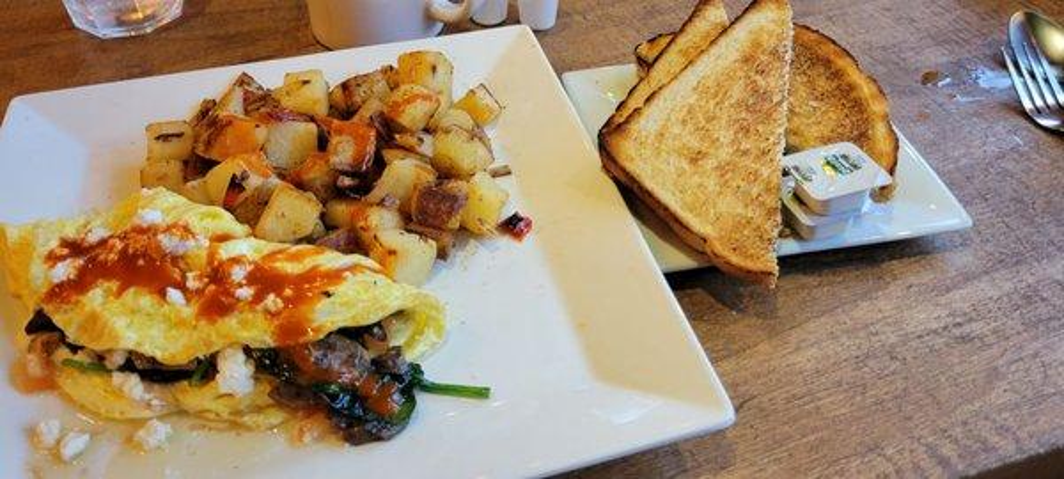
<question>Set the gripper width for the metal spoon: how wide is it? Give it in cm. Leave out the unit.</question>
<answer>3</answer>
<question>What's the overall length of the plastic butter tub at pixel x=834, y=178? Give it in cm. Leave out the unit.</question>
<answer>4</answer>
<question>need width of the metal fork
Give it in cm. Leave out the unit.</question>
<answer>2</answer>
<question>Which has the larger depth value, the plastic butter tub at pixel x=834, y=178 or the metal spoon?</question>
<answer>metal spoon</answer>
